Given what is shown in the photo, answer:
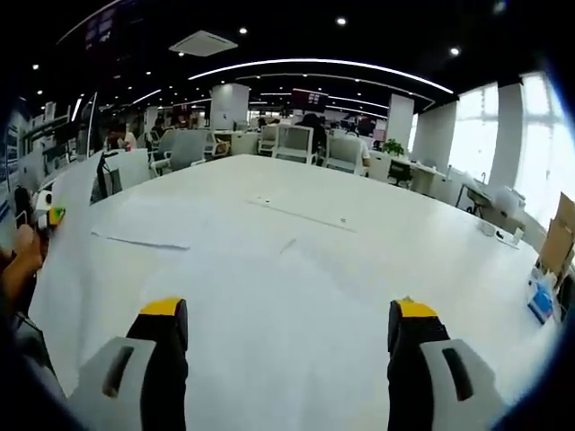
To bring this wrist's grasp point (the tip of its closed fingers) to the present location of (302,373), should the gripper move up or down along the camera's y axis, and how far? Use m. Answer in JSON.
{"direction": "down", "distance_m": 0.096}

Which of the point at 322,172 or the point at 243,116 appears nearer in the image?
the point at 322,172

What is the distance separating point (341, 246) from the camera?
0.343 metres

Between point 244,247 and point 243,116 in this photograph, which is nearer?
point 244,247

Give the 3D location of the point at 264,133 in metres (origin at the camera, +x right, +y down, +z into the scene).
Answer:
(-0.451, -1.646, 3.400)

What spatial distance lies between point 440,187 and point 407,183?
119.0 cm

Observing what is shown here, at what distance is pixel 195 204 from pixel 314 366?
43.5 cm

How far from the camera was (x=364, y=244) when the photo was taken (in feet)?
1.159

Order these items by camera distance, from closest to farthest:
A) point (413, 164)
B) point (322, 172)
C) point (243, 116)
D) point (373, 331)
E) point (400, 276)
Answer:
1. point (373, 331)
2. point (400, 276)
3. point (322, 172)
4. point (413, 164)
5. point (243, 116)

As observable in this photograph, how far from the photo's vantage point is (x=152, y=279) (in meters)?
0.211

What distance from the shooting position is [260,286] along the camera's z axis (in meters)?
0.239

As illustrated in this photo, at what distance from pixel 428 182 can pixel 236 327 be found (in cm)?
349.2

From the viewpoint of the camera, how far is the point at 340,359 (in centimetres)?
15.1

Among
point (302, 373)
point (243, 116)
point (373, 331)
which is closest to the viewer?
point (302, 373)

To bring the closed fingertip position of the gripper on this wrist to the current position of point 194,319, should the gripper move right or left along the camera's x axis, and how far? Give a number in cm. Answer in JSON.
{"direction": "left", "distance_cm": 11.9}

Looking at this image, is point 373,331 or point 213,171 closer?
point 373,331

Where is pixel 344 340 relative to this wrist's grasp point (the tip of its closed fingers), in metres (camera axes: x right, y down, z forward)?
(0.052, 0.083, 0.045)

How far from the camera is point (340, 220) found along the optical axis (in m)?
0.437

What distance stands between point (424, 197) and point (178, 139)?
7.736ft

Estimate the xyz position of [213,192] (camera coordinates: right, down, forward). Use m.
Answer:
(-0.217, -0.074, 0.518)

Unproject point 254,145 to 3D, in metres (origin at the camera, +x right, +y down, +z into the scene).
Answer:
(-0.670, -1.478, 3.592)

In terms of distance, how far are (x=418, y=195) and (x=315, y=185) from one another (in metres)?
0.557

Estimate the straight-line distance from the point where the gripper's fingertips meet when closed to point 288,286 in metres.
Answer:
0.123

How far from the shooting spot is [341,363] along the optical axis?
147mm

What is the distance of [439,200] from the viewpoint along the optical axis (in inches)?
93.20

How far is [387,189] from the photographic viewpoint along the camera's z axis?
746 mm

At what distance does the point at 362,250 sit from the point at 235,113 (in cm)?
609.0
